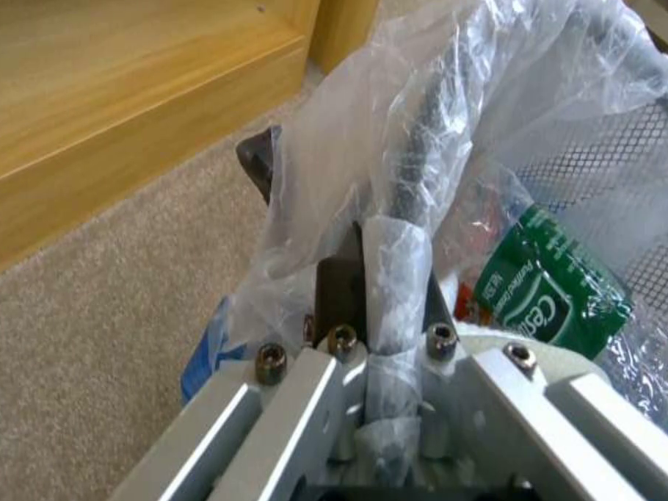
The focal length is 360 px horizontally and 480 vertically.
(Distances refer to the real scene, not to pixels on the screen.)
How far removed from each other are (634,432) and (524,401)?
0.064 feet

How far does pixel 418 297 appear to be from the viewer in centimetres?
10.5

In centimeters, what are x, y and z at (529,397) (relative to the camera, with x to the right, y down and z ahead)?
(4.1, 2.3, 7.4)

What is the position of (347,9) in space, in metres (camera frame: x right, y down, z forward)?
(0.023, -0.312, 0.616)

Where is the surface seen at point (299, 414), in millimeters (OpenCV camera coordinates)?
(-7, 26, 77)

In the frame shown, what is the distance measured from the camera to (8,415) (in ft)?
1.024

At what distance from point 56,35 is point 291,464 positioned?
0.489 meters

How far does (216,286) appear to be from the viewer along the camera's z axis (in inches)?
16.91

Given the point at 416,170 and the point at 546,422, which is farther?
the point at 416,170

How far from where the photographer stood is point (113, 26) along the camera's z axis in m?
0.430

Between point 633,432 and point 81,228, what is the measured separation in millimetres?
485

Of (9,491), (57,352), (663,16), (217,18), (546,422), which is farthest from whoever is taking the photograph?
(663,16)

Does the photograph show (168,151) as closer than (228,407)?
No

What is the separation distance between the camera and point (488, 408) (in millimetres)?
80

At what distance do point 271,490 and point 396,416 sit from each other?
0.043m

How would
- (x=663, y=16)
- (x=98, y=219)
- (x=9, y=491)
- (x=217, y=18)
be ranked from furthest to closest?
(x=663, y=16)
(x=217, y=18)
(x=98, y=219)
(x=9, y=491)

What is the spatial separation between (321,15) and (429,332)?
25.25 inches

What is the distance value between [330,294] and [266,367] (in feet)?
0.106

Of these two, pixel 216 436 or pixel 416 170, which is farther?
pixel 416 170

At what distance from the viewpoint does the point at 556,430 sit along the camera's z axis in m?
0.068

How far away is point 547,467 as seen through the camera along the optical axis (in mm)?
64

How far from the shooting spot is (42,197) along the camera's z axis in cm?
34.8

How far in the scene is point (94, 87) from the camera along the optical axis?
1.250 feet
